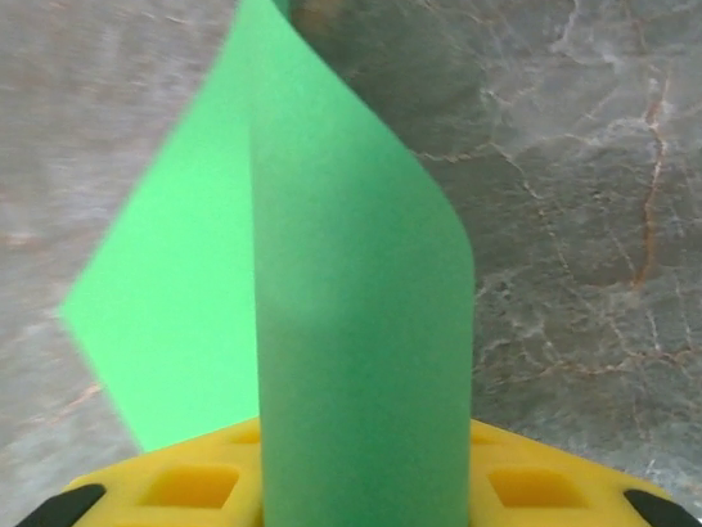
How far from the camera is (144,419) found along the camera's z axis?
178 millimetres

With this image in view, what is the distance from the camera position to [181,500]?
0.237 ft

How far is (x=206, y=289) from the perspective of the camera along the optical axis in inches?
6.13

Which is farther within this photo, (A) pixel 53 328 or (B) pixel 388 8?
(A) pixel 53 328

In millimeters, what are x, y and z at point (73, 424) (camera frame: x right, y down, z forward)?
(-109, 63, 201)

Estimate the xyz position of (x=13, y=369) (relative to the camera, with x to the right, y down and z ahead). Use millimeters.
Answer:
(-144, 45, 217)

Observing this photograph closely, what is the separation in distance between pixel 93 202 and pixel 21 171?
45 mm

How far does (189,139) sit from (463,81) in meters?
0.085

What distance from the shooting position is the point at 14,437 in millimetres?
222

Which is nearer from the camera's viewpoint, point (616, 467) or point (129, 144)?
point (616, 467)

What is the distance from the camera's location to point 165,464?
71mm

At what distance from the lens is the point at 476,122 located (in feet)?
0.373

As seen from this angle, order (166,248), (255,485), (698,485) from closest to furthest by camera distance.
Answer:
(255,485), (698,485), (166,248)

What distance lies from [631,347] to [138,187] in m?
0.151

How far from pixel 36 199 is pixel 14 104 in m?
0.039

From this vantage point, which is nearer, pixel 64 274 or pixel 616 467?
pixel 616 467

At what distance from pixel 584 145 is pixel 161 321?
13.6cm

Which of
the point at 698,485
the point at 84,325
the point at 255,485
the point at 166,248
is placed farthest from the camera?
the point at 84,325

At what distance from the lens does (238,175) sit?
0.144 meters

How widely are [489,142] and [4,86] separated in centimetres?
19.4

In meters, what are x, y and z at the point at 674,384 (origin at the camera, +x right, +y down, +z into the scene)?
(0.066, 0.025, 0.101)

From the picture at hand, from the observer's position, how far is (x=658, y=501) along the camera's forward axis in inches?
2.39

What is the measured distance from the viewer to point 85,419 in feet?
0.646
